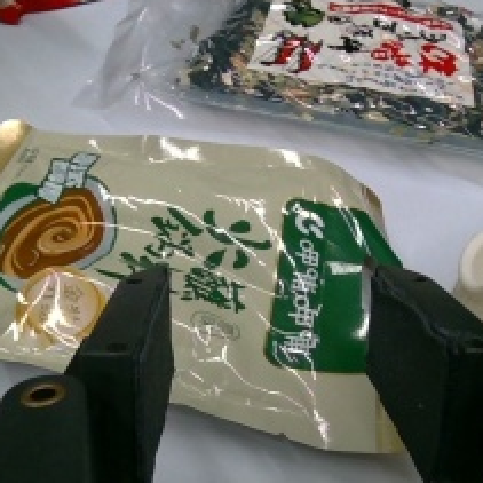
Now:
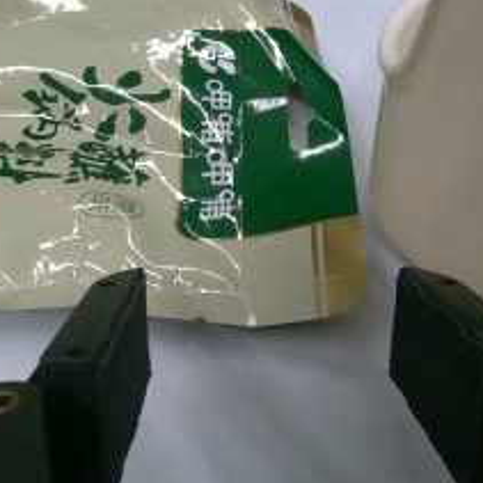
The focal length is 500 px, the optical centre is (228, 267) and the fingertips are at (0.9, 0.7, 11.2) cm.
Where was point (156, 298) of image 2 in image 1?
[247, 413]
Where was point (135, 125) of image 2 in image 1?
[239, 263]
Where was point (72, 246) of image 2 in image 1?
[180, 354]
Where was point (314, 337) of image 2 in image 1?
[372, 470]
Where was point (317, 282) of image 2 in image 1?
[378, 423]
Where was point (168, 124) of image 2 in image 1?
[265, 268]
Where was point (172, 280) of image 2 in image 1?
[260, 398]
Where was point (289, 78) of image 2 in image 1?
[365, 252]
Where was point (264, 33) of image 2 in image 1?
[348, 211]
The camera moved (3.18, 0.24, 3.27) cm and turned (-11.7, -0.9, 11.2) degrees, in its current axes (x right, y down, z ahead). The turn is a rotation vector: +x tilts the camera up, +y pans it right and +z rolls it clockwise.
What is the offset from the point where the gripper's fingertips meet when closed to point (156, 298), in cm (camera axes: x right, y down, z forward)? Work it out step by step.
Match in image 1: (247, 413)
Lens distortion: small
With the camera's turn undone = (247, 413) rotated by (11.7, 0.9, -11.2) degrees = (271, 301)
Shift in x = 271 - 156 = 115 px
Pixels from centre = 271 - 228 = 43 px
Depth = (focal length * move right - pixels from centre * move ahead) / shift = (500 * 3.18 - 43 * 3.27) / 115 = (1590 - 140.61) / 115 = 1449.39 / 115 = 12.6 cm
Right of the camera = (x - centre x) * depth / focal length = (156 - 228) * 12.6 / 500 = -1.8 cm
Down from the camera = (y - centre y) * depth / focal length = (298 - 267) * 12.6 / 500 = 0.8 cm
Offset = (right, down, depth) - fingertips = (-1.8, 0.8, 12.6) - (0.9, 0.7, 11.2) = (-2.7, 0.1, 1.4) cm
If I closed now, would that point be between the fingertips? maybe
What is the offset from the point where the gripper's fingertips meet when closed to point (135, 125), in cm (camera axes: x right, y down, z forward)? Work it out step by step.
Match in image 1: (239, 263)
Lens distortion: small
With the camera's turn undone = (239, 263) rotated by (11.7, 0.9, -11.2) degrees = (236, 157)
Shift in x = 236 - 135 = 101 px
Pixels from centre = 236 - 228 = 8 px
Depth = (focal length * move right - pixels from centre * move ahead) / shift = (500 * 3.18 - 8 * 3.27) / 101 = (1590 - 26.16) / 101 = 1563.84 / 101 = 15.5 cm
Right of the camera = (x - centre x) * depth / focal length = (135 - 228) * 15.5 / 500 = -2.9 cm
Down from the camera = (y - centre y) * depth / focal length = (125 - 267) * 15.5 / 500 = -4.4 cm
Offset = (right, down, depth) - fingertips = (-2.9, -4.4, 15.5) - (0.9, 0.7, 11.2) = (-3.8, -5.1, 4.3) cm
If I closed now, would that point be between the fingertips? no
